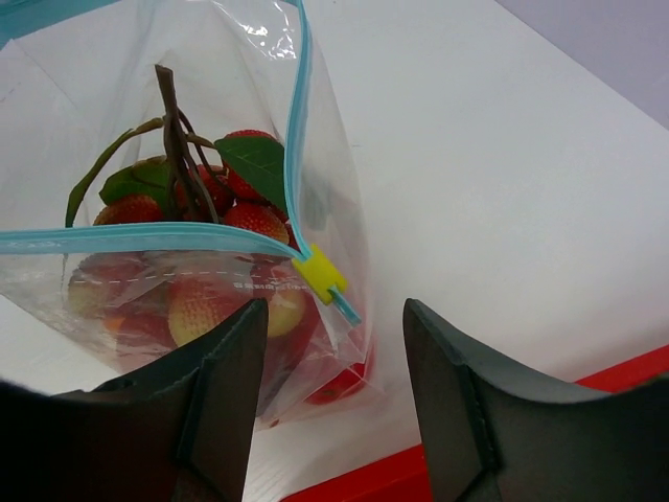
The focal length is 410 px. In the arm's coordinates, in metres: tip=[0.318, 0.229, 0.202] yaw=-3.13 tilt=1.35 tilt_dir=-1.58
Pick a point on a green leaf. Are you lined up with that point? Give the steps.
Green leaf: at (254, 157)
Going straight down, the gripper lands at: (321, 393)
Gap right in the picture ≈ -0.038 m
Gap up in the picture ≈ 0.087 m
Picture right, in the arm's axes = (cos(yaw), sin(yaw)) = (cos(-3.13), sin(-3.13)) = (-1.000, -0.012)
Picture up, in the arm's axes = (-sin(yaw), cos(yaw)) = (0.012, -1.000)
Move = gap right × picture right + gap up × picture up = -0.038 × (-1.000, -0.012) + 0.087 × (0.012, -1.000) = (0.039, -0.087) m
Target = tip + move = (0.318, 0.229) + (0.039, -0.087) = (0.357, 0.142) m
Distance to move = √(0.039² + (-0.087)²) = 0.095 m
Lined up (within 0.02 m)? 0.095 ≥ 0.02, so no
